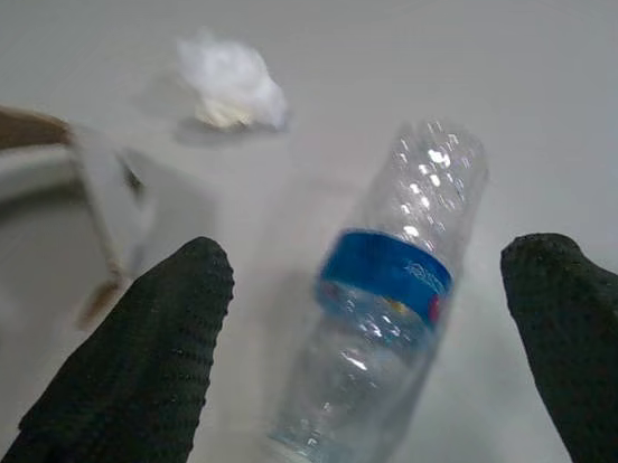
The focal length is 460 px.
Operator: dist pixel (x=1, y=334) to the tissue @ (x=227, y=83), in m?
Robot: around 0.173 m
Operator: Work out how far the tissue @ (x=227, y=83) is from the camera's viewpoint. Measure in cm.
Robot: around 26.6 cm
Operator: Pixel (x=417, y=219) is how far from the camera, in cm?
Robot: around 21.3 cm
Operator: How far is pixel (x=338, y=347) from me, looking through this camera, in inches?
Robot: around 7.5 in
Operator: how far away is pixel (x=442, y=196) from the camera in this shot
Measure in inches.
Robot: around 9.0 in
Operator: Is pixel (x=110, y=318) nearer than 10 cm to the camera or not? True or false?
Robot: true
